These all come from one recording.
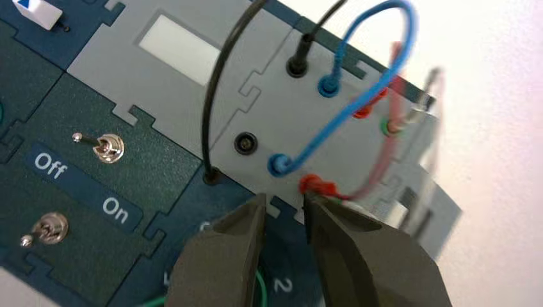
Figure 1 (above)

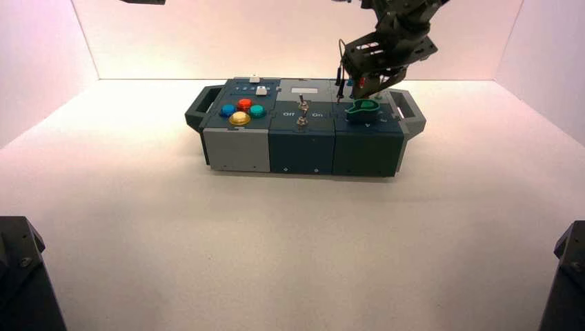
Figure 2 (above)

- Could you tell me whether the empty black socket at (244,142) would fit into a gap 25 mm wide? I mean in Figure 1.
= Yes
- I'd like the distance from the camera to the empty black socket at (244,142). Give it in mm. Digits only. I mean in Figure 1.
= 159
